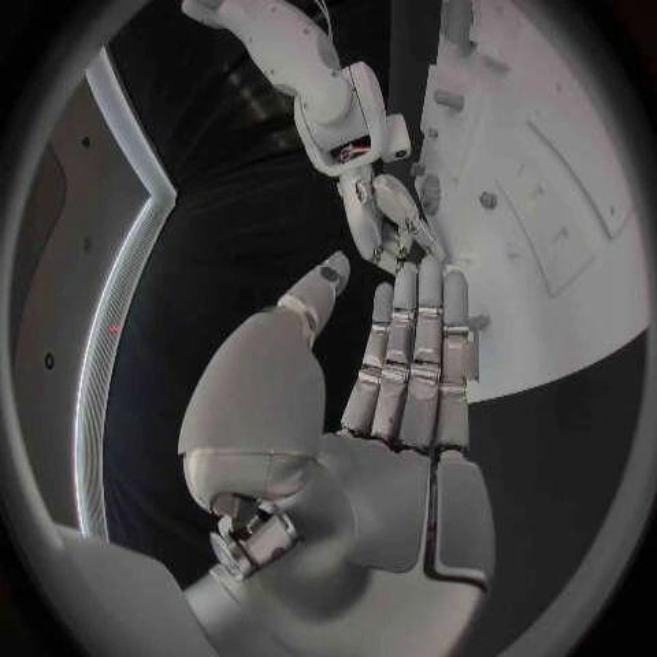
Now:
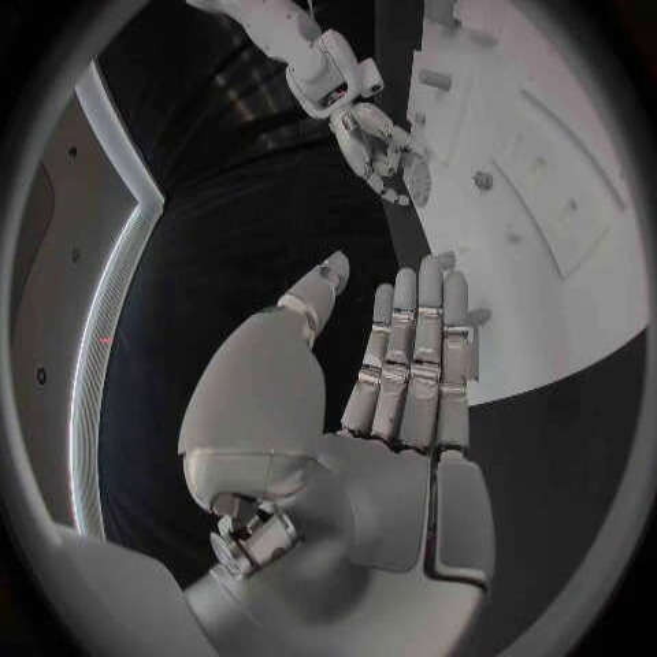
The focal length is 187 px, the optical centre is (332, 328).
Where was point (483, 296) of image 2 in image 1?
[483, 305]
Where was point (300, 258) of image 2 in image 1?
[310, 258]
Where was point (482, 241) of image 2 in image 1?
[484, 255]
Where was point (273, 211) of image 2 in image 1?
[284, 210]
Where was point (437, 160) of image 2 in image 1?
[447, 175]
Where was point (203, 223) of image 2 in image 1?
[214, 219]
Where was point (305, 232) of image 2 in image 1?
[316, 232]
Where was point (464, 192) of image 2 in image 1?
[470, 208]
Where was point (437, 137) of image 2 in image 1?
[447, 153]
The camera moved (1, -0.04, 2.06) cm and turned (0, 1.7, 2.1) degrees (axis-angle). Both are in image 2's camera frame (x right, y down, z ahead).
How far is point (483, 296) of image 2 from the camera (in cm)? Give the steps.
In image 1: (483, 305)
Lens distortion: too large to triangulate
Estimated depth ~ 16.5 cm
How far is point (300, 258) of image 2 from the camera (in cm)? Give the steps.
In image 1: (310, 258)
Lens distortion: too large to triangulate
Estimated depth ~ 83.0 cm
